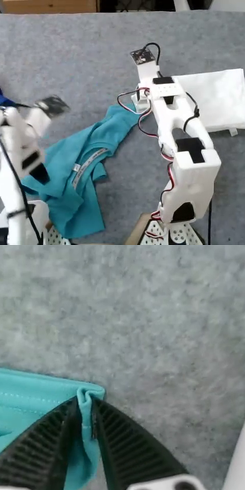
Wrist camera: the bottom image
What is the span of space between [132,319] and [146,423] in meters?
0.049

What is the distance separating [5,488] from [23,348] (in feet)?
0.197

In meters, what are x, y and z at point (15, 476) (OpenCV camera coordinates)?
(-0.033, 0.034, 0.081)

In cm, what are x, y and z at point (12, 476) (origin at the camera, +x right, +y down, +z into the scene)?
(-3.4, 3.4, 8.1)

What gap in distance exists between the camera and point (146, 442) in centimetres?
9.9

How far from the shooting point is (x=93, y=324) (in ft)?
0.380

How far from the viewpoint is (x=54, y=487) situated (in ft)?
0.288

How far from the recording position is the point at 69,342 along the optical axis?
11.6 centimetres

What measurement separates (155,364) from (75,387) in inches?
1.48

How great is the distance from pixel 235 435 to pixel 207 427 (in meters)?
0.014

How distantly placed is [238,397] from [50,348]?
0.090 m

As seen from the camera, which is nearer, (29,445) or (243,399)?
(29,445)

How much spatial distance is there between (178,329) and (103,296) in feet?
0.118

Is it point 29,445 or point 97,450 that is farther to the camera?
point 97,450

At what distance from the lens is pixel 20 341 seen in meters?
0.114

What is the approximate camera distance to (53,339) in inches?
4.54

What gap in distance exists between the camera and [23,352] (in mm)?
115

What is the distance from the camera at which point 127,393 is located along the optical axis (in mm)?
124

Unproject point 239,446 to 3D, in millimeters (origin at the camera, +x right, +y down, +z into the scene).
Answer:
(54, 37, 129)

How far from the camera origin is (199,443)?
133mm
